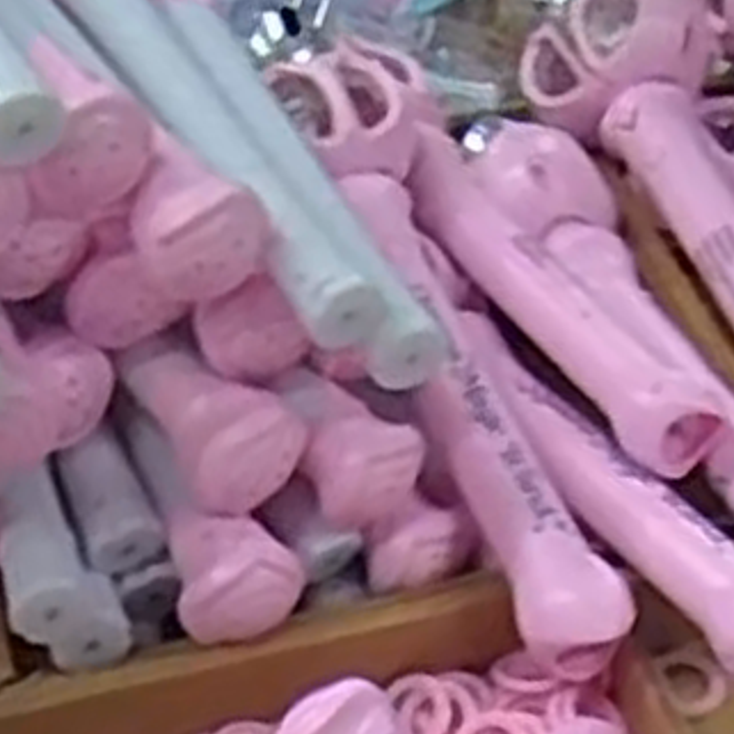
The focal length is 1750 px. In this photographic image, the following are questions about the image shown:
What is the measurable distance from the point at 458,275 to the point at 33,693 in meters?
0.293

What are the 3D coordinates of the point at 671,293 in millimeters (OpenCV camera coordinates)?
(159, -38, 912)

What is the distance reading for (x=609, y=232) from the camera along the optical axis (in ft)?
2.962

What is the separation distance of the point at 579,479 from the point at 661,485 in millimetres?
38

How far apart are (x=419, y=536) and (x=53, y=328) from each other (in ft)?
0.601

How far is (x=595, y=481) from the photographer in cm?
78.7

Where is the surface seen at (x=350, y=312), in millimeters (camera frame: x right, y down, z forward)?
(-6, -22, 699)

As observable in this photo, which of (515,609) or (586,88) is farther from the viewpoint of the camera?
(586,88)

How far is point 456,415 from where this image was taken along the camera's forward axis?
30.70 inches

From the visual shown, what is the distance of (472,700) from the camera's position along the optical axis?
2.530 feet

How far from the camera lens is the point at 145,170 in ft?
2.295

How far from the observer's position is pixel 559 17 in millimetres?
962

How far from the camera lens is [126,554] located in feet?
2.458

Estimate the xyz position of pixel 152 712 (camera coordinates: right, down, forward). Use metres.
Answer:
(-0.091, 0.147, 0.753)

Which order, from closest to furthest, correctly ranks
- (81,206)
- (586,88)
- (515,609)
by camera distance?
(81,206), (515,609), (586,88)

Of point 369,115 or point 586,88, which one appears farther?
point 586,88

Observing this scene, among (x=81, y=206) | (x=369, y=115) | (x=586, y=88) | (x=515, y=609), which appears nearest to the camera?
(x=81, y=206)

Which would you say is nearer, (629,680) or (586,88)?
(629,680)

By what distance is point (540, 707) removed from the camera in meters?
0.758

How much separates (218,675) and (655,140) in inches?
14.46

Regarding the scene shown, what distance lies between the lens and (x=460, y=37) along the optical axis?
1067 millimetres

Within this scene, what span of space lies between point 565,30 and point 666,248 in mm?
132

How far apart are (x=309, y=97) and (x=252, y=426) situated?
0.640 feet
